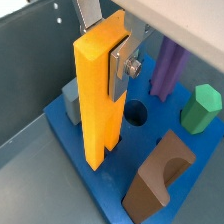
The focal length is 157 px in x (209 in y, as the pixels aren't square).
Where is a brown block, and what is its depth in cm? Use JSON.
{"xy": [158, 179], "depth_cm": 12.7}
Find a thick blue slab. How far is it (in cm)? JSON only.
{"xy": [99, 188], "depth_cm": 22.1}
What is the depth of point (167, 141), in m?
0.141
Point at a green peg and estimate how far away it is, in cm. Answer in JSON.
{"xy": [204, 108], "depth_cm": 22.2}
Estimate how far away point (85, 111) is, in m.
0.155
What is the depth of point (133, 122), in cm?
32.4
